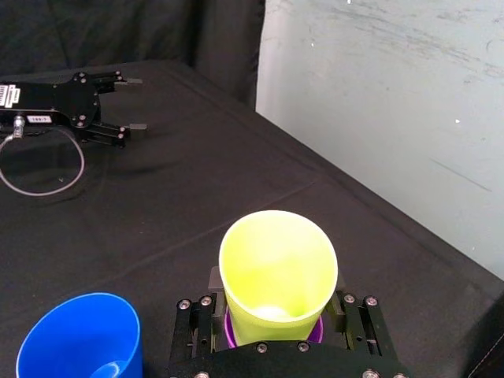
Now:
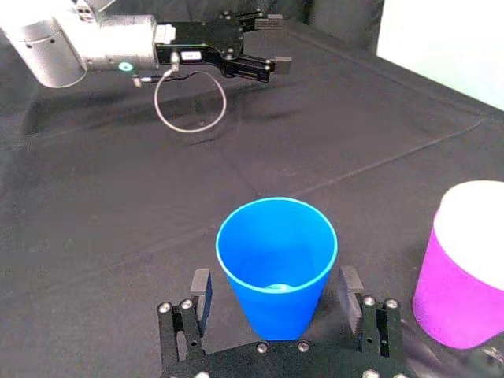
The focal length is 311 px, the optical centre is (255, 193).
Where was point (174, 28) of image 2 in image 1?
[18, 90]
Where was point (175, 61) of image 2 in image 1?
[18, 125]
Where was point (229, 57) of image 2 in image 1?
[80, 124]
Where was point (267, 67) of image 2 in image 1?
[121, 135]
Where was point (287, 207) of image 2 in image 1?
[105, 300]
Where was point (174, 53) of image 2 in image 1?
[18, 117]
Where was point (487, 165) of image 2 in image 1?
[317, 220]
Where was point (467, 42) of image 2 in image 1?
[326, 95]
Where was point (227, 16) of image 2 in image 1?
[83, 79]
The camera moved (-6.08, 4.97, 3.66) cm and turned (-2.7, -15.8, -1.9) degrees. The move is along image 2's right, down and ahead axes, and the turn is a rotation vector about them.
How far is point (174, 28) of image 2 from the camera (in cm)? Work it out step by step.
In image 1: (18, 90)
Lens distortion: small
With the camera's turn undone = (18, 90) rotated by (2.7, 15.8, 1.9) degrees = (133, 84)
Parallax in y = 84 − 28 = 56 px
Pixels from centre = 84 − 193 = -109 px
Depth = (focal length × move down − pixels from centre × move ahead) / parallax = (311 × 4.97 − (-109) × 3.66) / 56 = (1545.67 − (-398.94)) / 56 = 1944.61 / 56 = 34.7 cm
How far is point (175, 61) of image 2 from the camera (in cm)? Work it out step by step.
In image 1: (18, 125)
Lens distortion: small
With the camera's turn undone = (18, 125) rotated by (2.7, 15.8, 1.9) degrees = (133, 115)
Parallax in y = 115 − 61 = 54 px
Pixels from centre = 115 − 193 = -78 px
Depth = (focal length × move down − pixels from centre × move ahead) / parallax = (311 × 4.97 − (-78) × 3.66) / 54 = (1545.67 − (-285.48)) / 54 = 1831.15 / 54 = 33.9 cm
